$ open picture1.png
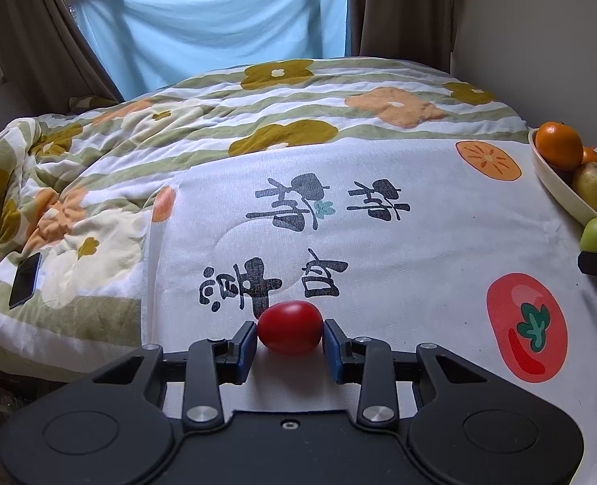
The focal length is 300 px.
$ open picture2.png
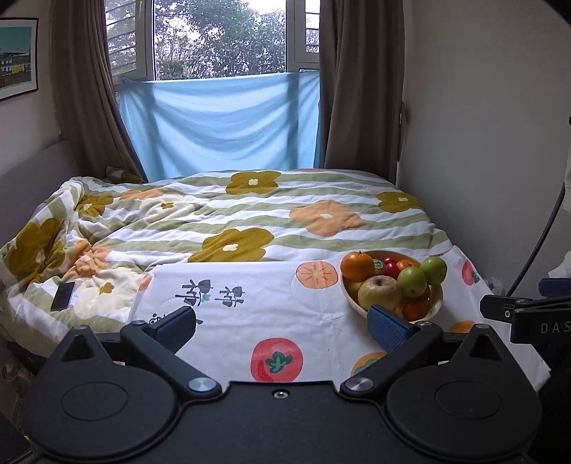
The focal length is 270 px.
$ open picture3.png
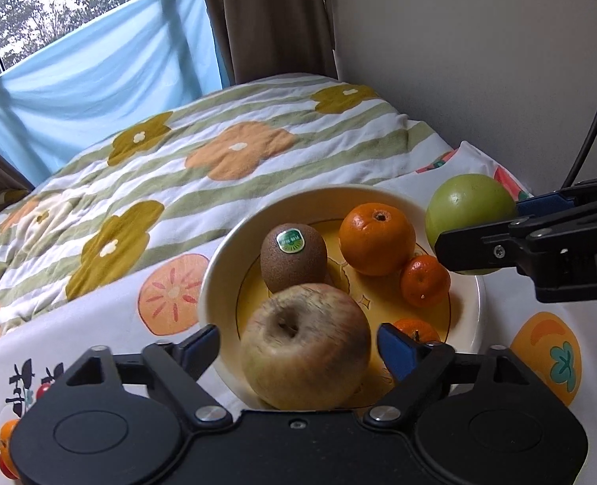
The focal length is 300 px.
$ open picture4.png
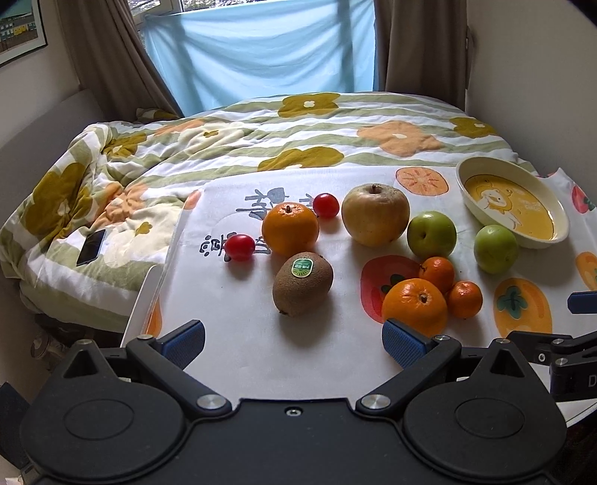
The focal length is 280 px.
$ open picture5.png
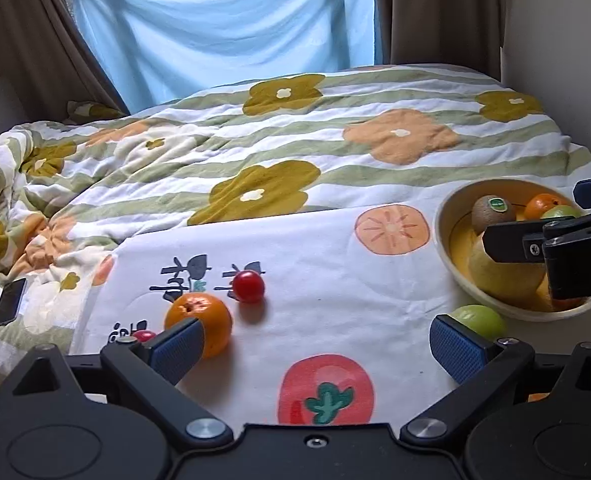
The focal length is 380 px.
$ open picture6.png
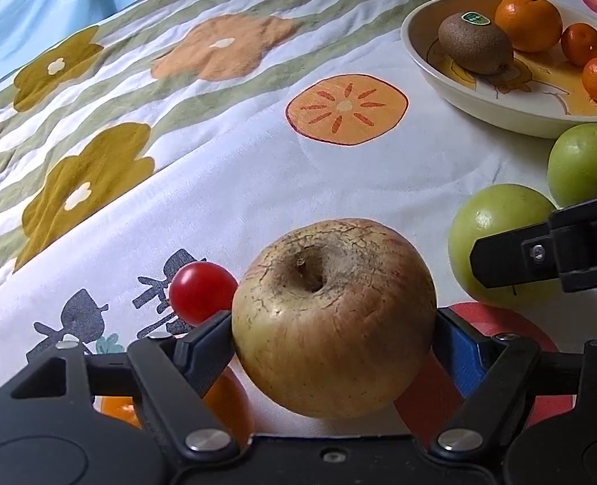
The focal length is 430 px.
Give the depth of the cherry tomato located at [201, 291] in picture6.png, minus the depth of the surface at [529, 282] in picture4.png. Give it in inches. -1.8 inches.
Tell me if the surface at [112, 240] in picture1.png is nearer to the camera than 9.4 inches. No.
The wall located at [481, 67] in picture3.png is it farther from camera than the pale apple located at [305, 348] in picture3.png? Yes.
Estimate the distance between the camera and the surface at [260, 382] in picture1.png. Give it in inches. Approximately 5.8 inches.
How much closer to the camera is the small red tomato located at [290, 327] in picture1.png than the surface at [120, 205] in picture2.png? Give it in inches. 38.0 inches.
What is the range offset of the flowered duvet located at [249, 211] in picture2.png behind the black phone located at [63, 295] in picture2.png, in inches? Approximately 16.9 inches.
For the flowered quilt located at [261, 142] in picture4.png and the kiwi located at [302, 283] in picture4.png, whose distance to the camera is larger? The flowered quilt.
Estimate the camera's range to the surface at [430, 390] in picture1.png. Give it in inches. Approximately 2.8 inches.
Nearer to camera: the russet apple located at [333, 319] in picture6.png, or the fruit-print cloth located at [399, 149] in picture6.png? The russet apple.
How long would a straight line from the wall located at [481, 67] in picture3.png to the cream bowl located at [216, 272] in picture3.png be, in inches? Approximately 32.1 inches.
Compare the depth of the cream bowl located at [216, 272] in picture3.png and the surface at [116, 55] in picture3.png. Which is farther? The surface at [116, 55] in picture3.png.
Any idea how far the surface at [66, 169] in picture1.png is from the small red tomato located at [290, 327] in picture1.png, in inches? Approximately 34.9 inches.
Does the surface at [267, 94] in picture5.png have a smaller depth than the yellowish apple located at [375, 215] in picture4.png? No.
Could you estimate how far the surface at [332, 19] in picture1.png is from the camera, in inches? Approximately 46.6 inches.
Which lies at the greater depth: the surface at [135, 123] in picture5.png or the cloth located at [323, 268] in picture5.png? The surface at [135, 123] in picture5.png.
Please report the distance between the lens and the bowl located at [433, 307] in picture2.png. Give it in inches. Approximately 15.7 inches.
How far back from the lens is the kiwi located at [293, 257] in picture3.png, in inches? Approximately 7.8 inches.
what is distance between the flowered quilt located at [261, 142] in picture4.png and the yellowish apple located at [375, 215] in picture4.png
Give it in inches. Approximately 31.1 inches.
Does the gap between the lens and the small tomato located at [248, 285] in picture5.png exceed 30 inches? No.
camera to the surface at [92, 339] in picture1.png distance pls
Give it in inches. Approximately 14.4 inches.
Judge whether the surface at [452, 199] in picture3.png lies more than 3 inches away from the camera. Yes.
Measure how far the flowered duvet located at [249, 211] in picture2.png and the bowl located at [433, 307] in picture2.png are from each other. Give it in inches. Approximately 33.0 inches.
